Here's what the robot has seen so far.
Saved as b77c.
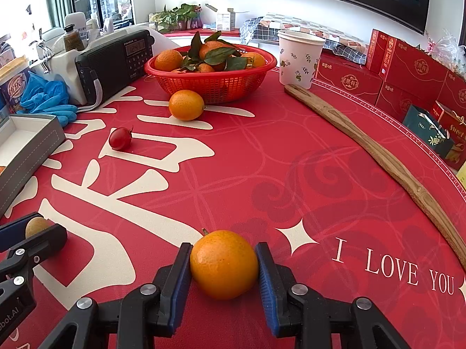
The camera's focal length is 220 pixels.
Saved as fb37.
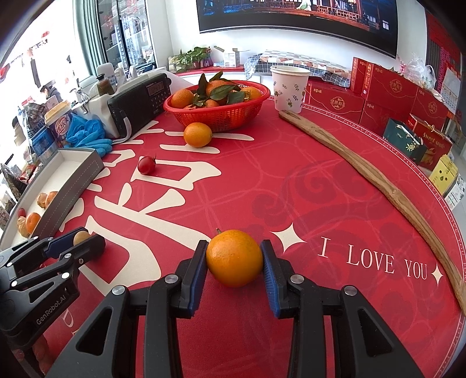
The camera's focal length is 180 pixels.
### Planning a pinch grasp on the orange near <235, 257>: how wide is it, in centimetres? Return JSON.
{"estimate_cm": 3.2}

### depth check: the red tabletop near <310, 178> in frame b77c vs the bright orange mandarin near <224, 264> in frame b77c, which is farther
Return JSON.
{"estimate": "red tabletop"}

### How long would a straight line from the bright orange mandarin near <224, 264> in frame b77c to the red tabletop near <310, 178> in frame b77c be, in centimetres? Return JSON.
{"estimate_cm": 11.1}

